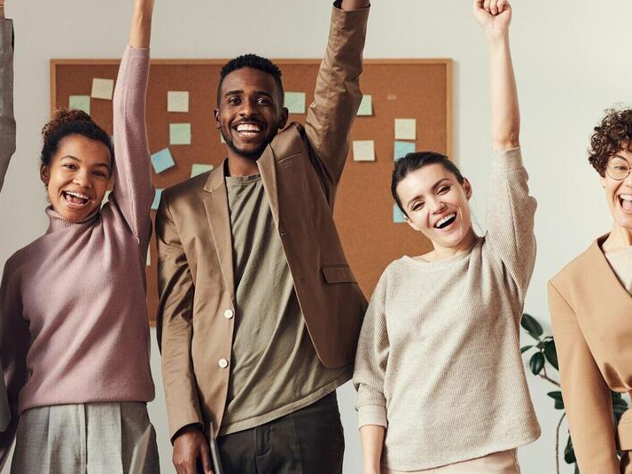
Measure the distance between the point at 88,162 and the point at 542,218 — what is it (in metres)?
1.98

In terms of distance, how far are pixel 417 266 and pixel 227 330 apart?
18.5 inches

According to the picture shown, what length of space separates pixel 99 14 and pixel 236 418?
6.42 feet

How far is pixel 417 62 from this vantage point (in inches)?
137

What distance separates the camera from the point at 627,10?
3.57m

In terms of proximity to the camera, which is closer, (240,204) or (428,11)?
(240,204)

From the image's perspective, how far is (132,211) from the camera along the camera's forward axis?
7.18 ft

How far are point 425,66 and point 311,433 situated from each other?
1.82 meters

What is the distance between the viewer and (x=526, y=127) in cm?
355

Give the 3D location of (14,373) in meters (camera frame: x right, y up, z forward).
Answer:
(-0.73, -0.33, 2.18)

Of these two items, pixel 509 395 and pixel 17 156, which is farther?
pixel 17 156

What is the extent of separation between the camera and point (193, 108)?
11.2 ft

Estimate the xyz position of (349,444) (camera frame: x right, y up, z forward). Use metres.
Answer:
(0.13, -0.79, 3.47)

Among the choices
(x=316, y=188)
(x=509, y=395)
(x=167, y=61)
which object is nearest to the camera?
(x=509, y=395)

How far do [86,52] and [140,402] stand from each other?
1770mm

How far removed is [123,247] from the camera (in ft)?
7.11

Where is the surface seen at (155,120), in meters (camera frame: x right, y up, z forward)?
(-0.60, 0.44, 3.41)

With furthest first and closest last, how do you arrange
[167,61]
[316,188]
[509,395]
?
[167,61]
[316,188]
[509,395]

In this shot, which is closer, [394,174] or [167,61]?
[394,174]

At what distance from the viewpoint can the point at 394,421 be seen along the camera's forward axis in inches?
76.3

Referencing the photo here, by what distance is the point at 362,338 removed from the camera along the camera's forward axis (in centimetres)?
206

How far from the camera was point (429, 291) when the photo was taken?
198 cm

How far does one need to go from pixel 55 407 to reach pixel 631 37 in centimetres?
263
